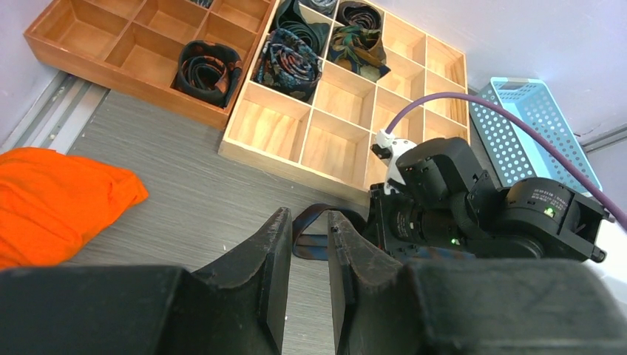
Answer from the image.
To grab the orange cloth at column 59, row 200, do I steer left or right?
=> Left
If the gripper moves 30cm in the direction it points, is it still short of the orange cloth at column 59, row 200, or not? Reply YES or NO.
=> NO
